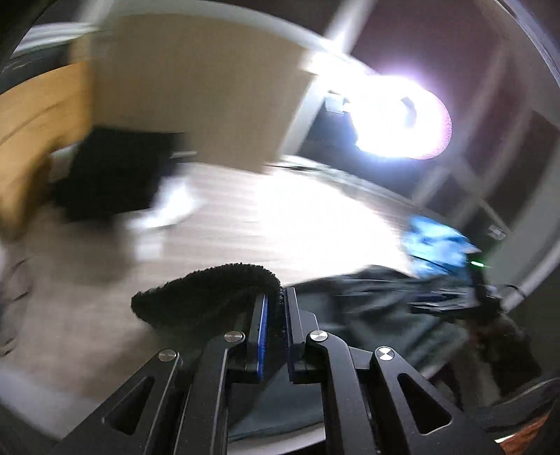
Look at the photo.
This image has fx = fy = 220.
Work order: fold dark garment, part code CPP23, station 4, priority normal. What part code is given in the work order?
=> The part code is CPP23.
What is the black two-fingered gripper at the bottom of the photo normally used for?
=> It is used for grasping and holding objects.
Which of the two, the spot at 184,236 or the bright lamp glare @ 396,119, is further from the camera?
=> bright lamp glare @ 396,119
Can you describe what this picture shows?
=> A black gripper reaches toward dark fabric spread on a pale table, with a bright light and blurry items in the background.
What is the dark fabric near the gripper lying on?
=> On a light-coloured tabletop
